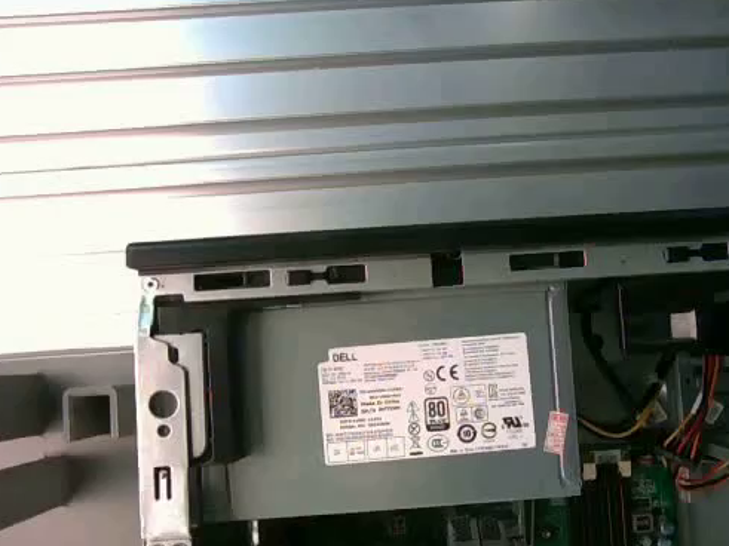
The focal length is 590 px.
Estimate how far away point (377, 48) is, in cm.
38.4
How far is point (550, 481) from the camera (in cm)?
21.3
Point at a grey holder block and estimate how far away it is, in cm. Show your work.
Location: (17, 402)
Edges: (16, 376), (19, 438)
Apparent size = sqrt((19 - 16)^2 + (438 - 376)^2) = 62 px
Real size ≈ 3.7 cm
Distance = focal length * real size / apparent size = 590 * 3.7 / 62 = 35.2 cm
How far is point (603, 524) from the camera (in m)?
0.35
